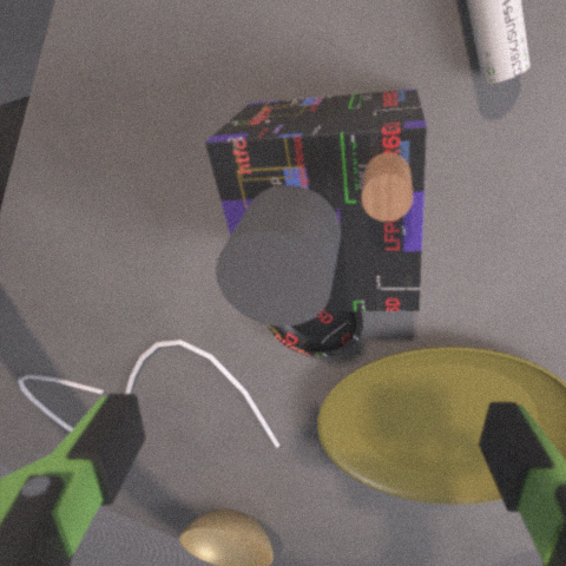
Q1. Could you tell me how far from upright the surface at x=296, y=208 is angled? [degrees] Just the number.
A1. 0

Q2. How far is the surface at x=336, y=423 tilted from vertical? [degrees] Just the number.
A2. 68

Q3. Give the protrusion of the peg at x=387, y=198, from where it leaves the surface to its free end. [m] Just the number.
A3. 0.023

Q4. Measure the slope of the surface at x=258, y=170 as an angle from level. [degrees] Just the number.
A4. 0

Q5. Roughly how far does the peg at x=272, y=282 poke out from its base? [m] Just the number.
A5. 0.042

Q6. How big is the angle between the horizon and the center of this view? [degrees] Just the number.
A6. 51

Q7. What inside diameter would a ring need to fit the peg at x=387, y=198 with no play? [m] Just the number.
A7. 0.019

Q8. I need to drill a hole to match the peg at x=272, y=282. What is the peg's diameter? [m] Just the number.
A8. 0.046

